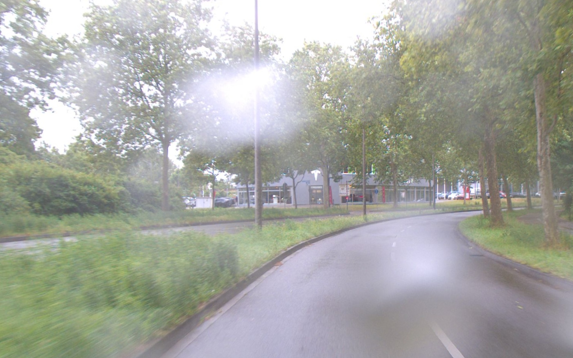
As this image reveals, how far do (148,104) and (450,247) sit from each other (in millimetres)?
21157

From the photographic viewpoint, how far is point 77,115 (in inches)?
1523

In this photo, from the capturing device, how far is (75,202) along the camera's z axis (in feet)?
148

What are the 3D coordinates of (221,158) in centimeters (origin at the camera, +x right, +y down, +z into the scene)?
(-512, -153, 5260)

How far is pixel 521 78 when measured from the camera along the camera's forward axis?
18796 millimetres

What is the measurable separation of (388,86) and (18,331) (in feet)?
97.0

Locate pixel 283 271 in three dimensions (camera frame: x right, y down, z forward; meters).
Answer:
(-0.06, 1.97, 14.78)

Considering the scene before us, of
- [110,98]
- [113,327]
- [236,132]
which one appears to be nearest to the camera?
[113,327]

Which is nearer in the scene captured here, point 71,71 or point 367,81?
point 71,71

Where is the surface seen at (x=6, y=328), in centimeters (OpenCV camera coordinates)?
(-219, 112, 529)

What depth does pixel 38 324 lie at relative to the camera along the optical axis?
5.99 metres

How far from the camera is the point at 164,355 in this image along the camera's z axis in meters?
6.86

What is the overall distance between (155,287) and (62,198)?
39.5m

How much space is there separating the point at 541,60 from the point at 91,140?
28004 millimetres

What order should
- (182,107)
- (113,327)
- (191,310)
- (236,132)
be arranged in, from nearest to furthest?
(113,327) → (191,310) → (236,132) → (182,107)

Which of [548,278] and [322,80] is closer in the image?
[548,278]

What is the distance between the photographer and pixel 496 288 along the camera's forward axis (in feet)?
40.2

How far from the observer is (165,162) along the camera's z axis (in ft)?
136

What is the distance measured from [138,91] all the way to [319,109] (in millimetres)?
19897

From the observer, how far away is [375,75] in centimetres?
3340

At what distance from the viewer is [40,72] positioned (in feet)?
83.4

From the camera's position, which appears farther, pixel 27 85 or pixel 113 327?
pixel 27 85

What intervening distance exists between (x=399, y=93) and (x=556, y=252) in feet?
63.3
